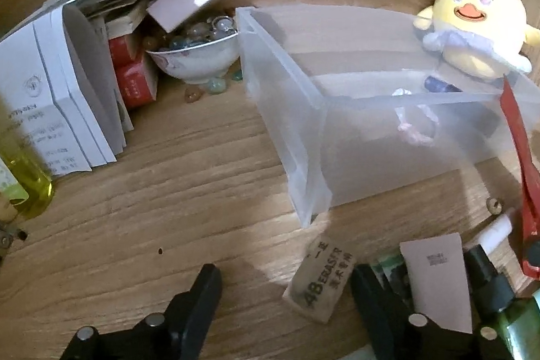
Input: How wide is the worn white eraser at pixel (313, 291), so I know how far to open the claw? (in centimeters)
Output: Around 2.4 cm, I'd say.
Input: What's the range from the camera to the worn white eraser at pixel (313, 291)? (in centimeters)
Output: Roughly 11.3 cm from the viewpoint.
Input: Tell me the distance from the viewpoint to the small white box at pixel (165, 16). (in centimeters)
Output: It's about 16.0 cm away.
